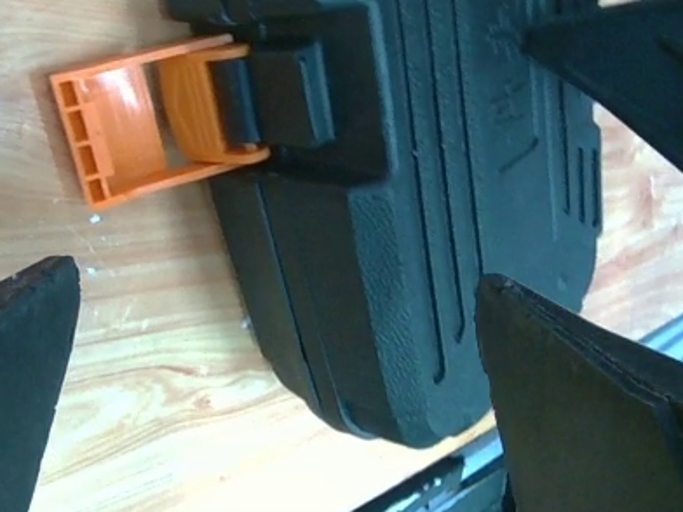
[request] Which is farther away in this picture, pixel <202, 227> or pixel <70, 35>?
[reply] Pixel <202, 227>
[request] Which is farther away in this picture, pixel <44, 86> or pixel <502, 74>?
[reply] Pixel <502, 74>
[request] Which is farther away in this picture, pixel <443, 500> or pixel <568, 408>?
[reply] Pixel <443, 500>
